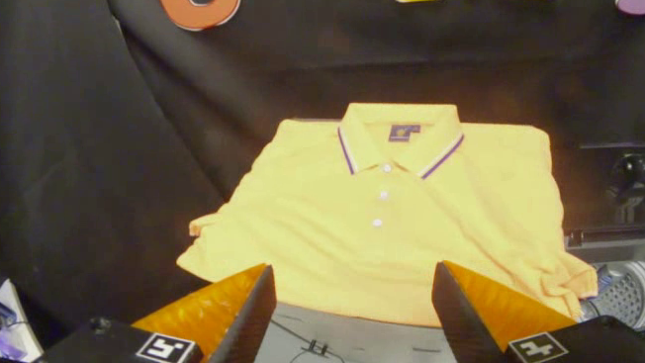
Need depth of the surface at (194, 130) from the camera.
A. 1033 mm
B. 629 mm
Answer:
A. 1033 mm
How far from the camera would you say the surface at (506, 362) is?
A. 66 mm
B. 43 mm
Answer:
A. 66 mm
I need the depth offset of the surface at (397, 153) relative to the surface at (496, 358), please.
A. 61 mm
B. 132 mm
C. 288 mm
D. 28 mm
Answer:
C. 288 mm
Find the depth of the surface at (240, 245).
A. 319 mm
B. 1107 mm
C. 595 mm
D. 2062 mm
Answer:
A. 319 mm
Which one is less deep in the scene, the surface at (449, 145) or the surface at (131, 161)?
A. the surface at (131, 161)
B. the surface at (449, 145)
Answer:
B. the surface at (449, 145)
